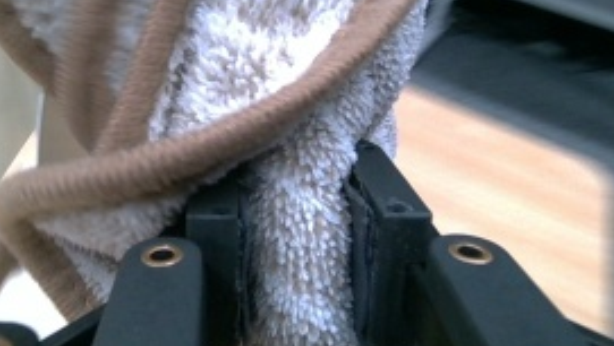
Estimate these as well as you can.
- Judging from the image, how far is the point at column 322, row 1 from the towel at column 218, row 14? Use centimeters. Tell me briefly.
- About 1.8 centimeters, straight-line.
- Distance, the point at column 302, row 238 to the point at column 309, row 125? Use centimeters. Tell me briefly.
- 1.9 centimeters or so.
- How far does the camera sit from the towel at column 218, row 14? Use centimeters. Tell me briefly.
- 8.0 centimeters, roughly.
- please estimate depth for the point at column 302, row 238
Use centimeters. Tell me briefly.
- 8.1 centimeters or so.
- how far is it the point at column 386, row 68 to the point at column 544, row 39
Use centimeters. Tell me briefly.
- Approximately 221.5 centimeters.
